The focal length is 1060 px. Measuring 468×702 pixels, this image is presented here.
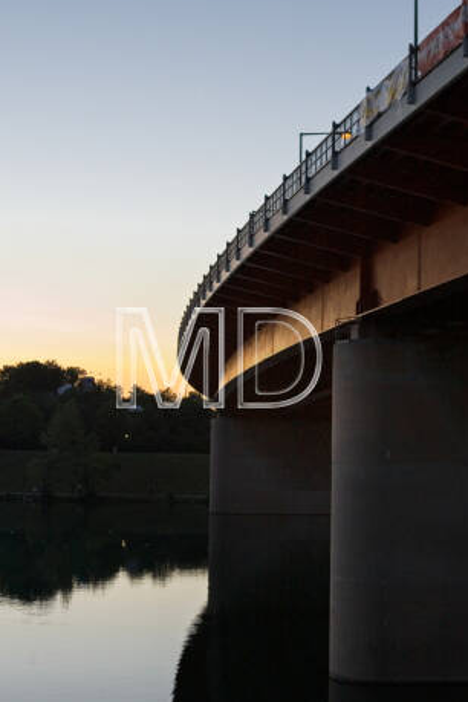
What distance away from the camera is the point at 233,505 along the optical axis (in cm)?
7100

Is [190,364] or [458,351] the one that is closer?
[458,351]

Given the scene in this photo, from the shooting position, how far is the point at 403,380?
22.5 metres

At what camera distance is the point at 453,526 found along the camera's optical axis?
21916 millimetres

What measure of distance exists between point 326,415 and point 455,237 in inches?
1880

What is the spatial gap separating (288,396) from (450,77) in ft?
144

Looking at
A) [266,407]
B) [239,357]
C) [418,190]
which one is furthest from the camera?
[266,407]

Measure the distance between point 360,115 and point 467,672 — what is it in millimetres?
11194

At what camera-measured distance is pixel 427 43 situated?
15907mm

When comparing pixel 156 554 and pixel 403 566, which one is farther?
pixel 156 554

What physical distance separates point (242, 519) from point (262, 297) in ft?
120

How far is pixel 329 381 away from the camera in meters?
50.8

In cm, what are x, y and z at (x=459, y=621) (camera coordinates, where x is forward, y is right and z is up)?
(2154, 457, -548)

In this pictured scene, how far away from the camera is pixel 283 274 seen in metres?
29.5

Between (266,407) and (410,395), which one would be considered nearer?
(410,395)

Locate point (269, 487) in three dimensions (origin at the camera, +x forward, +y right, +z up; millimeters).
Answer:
(70357, 2379, -9013)

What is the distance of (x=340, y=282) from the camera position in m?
26.9

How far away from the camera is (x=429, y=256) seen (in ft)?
68.3

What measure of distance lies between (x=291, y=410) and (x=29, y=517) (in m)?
23.1

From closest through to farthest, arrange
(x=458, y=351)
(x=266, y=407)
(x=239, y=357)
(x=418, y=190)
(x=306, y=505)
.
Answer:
(x=418, y=190) → (x=458, y=351) → (x=239, y=357) → (x=266, y=407) → (x=306, y=505)

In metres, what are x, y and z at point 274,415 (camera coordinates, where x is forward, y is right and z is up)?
(68.02, 2.59, -4.11)

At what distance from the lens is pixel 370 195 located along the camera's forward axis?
2090cm

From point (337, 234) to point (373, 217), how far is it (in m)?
2.53
